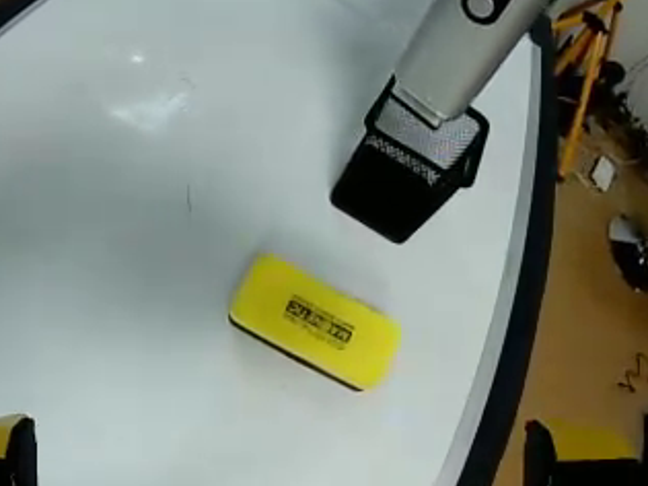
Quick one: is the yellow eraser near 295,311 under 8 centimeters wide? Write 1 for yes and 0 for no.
1
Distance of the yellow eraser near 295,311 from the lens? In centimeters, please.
27.6 centimeters
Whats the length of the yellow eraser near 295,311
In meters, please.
0.109 meters
